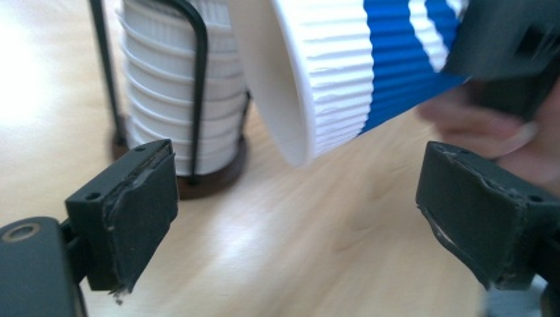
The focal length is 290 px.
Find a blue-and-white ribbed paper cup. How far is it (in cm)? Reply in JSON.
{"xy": [342, 57], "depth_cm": 7.2}
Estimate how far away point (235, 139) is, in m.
0.222
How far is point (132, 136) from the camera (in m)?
0.203
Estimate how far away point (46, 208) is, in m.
0.174
